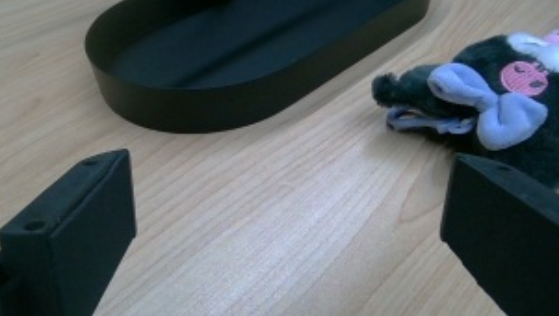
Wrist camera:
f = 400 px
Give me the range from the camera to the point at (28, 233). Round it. approx. 0.06 metres
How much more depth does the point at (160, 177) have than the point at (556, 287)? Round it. approx. 0.13 metres
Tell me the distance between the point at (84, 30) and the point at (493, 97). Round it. approx. 0.30 metres
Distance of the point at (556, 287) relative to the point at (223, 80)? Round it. approx. 0.22 metres
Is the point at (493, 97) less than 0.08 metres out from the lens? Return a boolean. false
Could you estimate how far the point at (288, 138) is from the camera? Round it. approx. 0.22 metres
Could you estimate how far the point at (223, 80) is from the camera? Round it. approx. 0.26 metres
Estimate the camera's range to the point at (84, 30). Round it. approx. 0.32 metres
